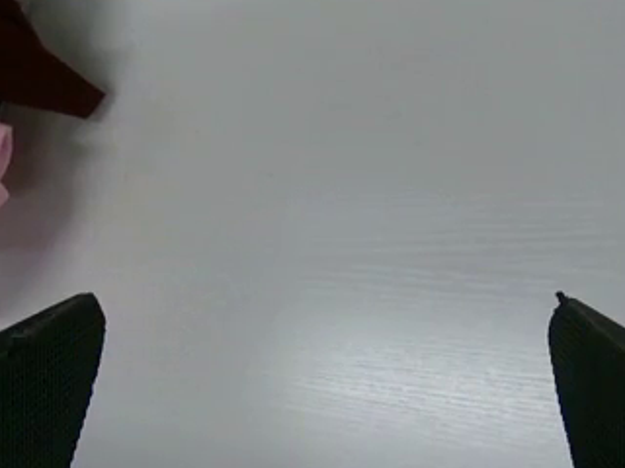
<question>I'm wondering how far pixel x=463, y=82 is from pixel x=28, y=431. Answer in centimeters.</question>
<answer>Looks like 38.9 centimeters.</answer>
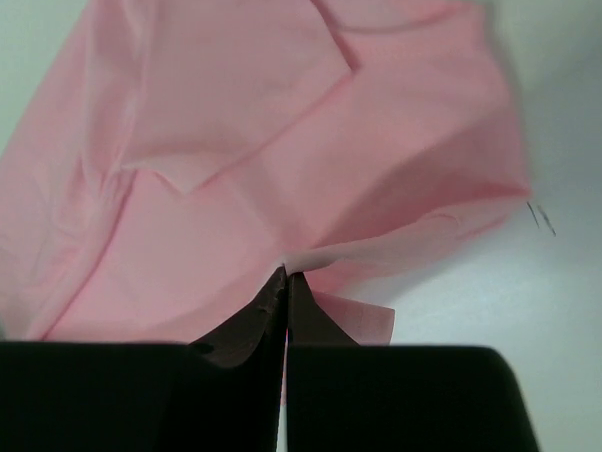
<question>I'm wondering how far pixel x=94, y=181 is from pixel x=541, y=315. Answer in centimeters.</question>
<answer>Looks like 32.3 centimeters.</answer>
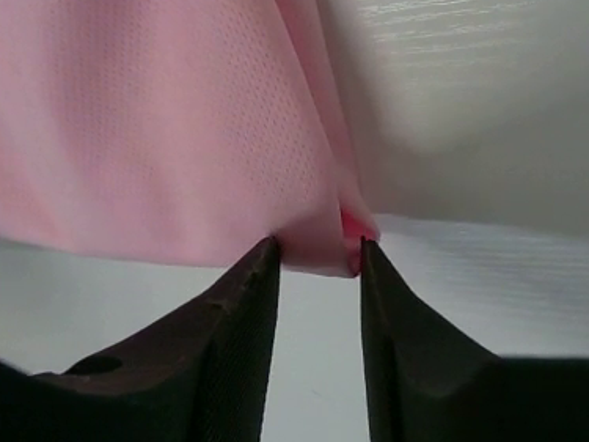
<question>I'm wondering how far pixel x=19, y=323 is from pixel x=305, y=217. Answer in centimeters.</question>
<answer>Looks like 24.6 centimeters.</answer>
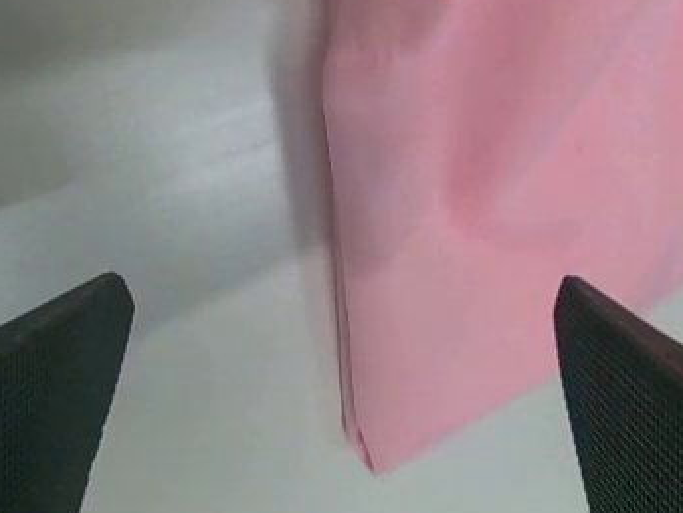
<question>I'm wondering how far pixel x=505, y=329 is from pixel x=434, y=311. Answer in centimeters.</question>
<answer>Looks like 4.2 centimeters.</answer>
